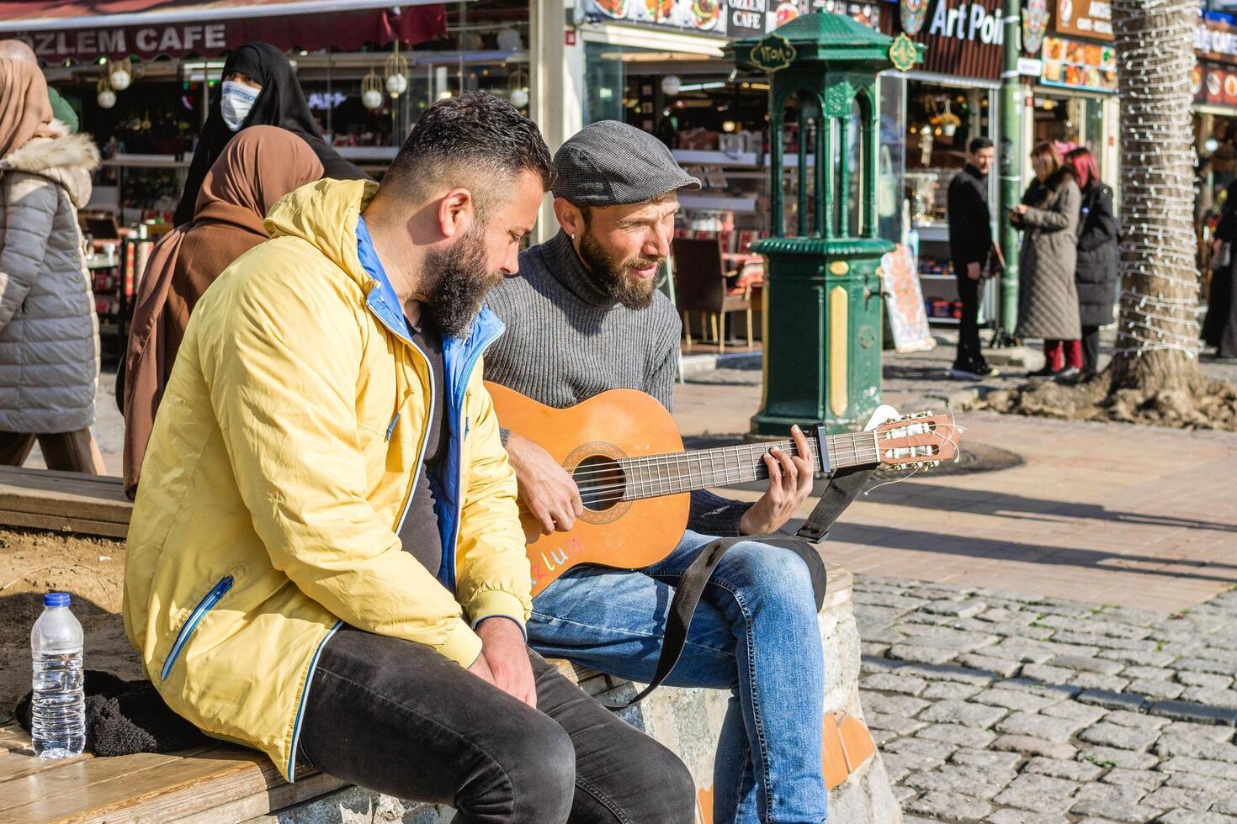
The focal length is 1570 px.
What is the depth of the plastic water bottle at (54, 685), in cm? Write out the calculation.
Edge pixels: (57, 591), (59, 758)
Real size ≈ 29.7 cm
Size in pixels = √((59 - 57)² + (758 - 591)²) = 167 px
Depth = focal length · real size / size in pixels = 1570 · 29.7 / 167 = 279.2 cm
